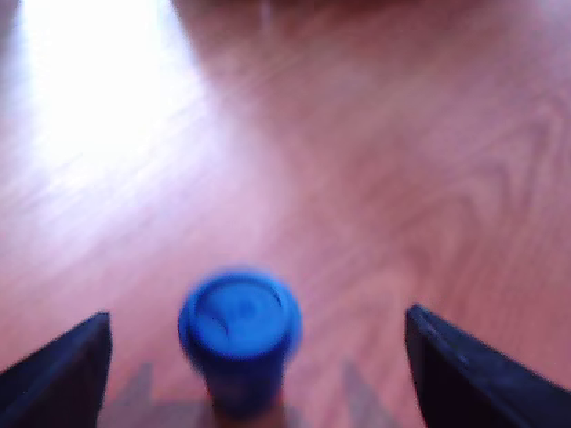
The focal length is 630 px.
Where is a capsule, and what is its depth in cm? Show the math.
Location: (242, 338)
Edges: (196, 368), (299, 310)
Size in the image = √((299 - 196)² + (368 - 310)²) = 118 px
Physical size ≈ 3.4 cm
Distance = focal length · physical size / size in the image = 630 · 3.4 / 118 = 18.2 cm
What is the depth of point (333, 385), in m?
0.208
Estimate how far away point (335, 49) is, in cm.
35.2
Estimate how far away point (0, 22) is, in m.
0.393
